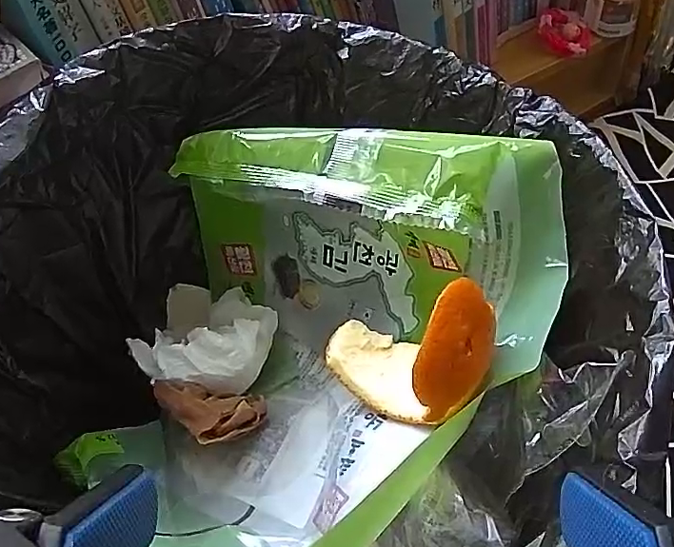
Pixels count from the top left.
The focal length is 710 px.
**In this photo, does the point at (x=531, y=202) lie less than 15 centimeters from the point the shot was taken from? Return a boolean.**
false

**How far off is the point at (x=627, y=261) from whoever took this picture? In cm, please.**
~22.8 centimeters

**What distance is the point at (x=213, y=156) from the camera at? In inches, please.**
~12.3 inches

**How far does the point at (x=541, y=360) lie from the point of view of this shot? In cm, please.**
~25.4 centimeters

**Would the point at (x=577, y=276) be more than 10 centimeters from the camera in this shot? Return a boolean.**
true

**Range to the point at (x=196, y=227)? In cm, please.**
~36.8 centimeters

